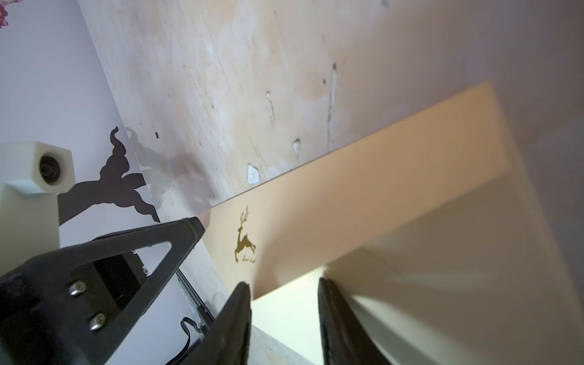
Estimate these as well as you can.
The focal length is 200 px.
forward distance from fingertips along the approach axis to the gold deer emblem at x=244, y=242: 4.6cm
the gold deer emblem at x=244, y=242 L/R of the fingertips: left
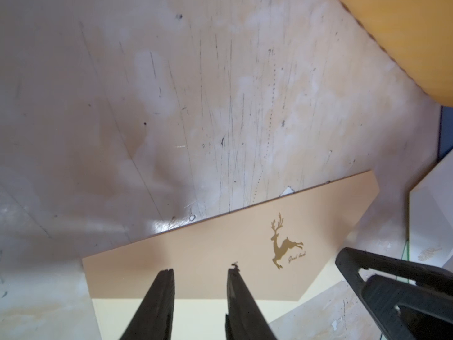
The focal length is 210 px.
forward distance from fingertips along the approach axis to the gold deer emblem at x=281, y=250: 4.9cm
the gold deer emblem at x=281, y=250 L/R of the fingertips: right
